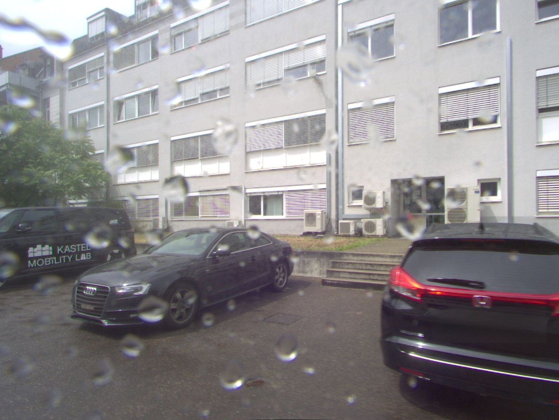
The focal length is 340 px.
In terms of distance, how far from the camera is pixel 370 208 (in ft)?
44.0

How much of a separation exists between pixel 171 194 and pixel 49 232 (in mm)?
10777

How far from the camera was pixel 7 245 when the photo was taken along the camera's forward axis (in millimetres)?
8050

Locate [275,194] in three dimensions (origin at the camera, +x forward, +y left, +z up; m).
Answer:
(16.24, 0.18, 0.69)

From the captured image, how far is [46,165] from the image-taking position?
724 inches

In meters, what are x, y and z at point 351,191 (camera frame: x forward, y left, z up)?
(14.12, -2.97, 0.74)

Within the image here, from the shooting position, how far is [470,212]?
1116 cm

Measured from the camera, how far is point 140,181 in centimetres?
2091

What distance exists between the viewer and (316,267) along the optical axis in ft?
28.4

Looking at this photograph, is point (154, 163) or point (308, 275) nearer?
point (308, 275)

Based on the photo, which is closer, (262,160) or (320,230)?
(320,230)

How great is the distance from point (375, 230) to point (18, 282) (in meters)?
11.1

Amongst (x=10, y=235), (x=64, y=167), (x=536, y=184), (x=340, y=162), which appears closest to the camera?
(x=10, y=235)

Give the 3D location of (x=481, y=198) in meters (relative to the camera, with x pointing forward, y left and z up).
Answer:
(11.42, -6.83, 0.36)

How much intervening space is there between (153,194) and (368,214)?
12970 mm

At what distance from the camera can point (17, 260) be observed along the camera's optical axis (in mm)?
8176

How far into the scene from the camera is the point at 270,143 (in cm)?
1615

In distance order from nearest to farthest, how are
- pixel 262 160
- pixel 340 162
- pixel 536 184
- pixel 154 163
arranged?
pixel 536 184, pixel 340 162, pixel 262 160, pixel 154 163

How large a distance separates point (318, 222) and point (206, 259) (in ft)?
29.5

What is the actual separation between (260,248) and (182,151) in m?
14.3

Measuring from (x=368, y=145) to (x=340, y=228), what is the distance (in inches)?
133

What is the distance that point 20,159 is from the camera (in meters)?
18.2

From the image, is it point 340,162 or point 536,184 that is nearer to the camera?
point 536,184
